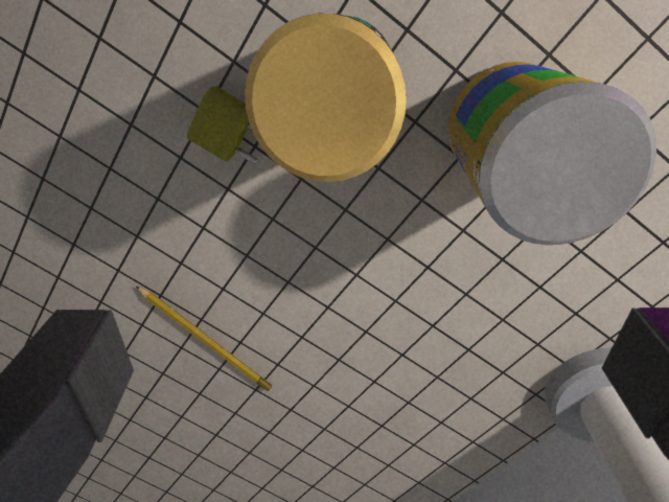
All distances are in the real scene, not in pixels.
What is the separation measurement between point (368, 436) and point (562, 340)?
199 mm

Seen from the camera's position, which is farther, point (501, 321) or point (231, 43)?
point (501, 321)

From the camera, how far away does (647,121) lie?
7.37 inches

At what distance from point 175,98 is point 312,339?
0.216m

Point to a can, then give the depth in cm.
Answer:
(551, 151), 19.4 cm

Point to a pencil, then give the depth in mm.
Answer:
(205,339), 390 mm

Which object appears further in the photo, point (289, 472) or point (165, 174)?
point (289, 472)

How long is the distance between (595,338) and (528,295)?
7.1 centimetres

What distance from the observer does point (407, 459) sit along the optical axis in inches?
17.61

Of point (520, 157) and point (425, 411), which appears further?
point (425, 411)

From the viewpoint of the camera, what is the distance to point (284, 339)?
391 mm

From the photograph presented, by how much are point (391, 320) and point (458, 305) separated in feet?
0.181

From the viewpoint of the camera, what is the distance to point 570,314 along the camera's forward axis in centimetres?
35.7

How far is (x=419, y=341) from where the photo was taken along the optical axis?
381 millimetres

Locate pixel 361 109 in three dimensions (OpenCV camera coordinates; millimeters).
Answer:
(11, -57, 180)

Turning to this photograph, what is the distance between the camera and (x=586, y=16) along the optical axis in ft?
0.867

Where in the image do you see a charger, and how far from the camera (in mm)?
(221, 124), 287 mm

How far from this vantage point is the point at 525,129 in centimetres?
19.0

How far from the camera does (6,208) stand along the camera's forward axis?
35.4 cm

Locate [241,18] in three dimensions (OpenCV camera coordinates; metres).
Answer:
(-0.057, -0.144, 0.279)
